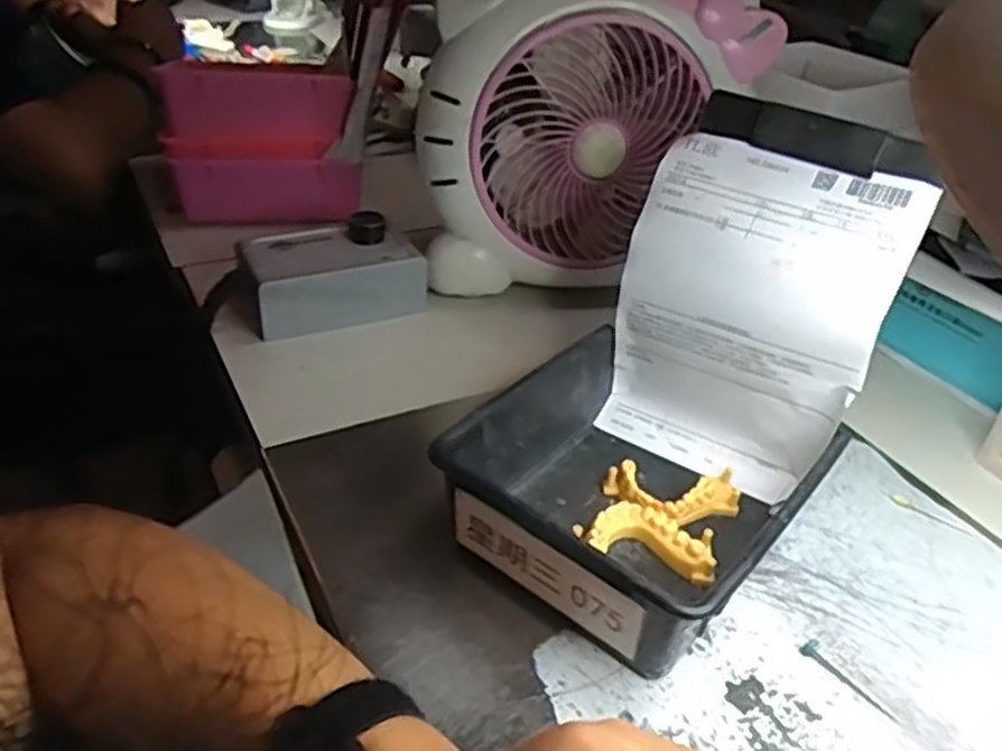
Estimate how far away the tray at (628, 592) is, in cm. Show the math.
Edge pixels: (455, 422), (719, 614)
Actual size ≈ 17.9 cm
Size in pixels = sqrt((719 - 455)^2 + (614 - 422)^2) = 326 px
Focal length ≈ 820 px
Distance from the camera = focal length * actual size / size in pixels = 820 * 17.9 / 326 = 45.0 cm
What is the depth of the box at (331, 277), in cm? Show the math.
Edge pixels: (245, 293), (427, 262)
Actual size ≈ 14.4 cm
Size in pixels = sqrt((427 - 245)^2 + (293 - 262)^2) = 185 px
Distance from the camera = focal length * actual size / size in pixels = 820 * 14.4 / 185 = 63.8 cm
